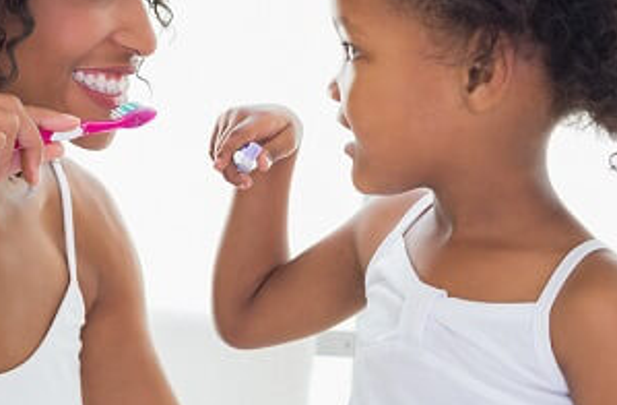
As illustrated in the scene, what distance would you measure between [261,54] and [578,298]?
0.95m

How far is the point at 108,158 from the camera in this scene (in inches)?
77.6

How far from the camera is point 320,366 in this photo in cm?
224

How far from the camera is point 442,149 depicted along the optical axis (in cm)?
118

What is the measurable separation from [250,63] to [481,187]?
822 millimetres

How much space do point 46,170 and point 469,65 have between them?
41 cm

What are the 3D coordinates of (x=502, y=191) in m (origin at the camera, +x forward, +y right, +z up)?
(1.19, 0.16, 0.01)

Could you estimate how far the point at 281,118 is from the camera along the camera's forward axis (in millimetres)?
1275

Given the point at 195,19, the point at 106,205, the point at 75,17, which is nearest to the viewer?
the point at 75,17

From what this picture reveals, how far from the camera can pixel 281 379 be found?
5.54ft

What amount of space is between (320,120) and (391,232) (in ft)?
2.24

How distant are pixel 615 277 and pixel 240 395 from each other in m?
0.69

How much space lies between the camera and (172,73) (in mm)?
1953

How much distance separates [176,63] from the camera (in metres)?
1.95

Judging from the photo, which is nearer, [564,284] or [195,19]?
[564,284]

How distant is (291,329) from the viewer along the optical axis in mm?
1352

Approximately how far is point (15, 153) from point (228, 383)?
71 centimetres

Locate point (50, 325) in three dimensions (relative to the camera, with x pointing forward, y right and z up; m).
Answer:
(1.21, -0.22, -0.11)

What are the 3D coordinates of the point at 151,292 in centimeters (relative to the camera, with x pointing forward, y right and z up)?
(200, -22, -13)

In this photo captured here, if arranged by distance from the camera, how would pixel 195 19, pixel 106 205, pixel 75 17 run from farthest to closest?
pixel 195 19 → pixel 106 205 → pixel 75 17

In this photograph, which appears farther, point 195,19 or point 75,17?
point 195,19

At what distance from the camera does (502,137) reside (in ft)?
3.91

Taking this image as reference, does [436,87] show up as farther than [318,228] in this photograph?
No
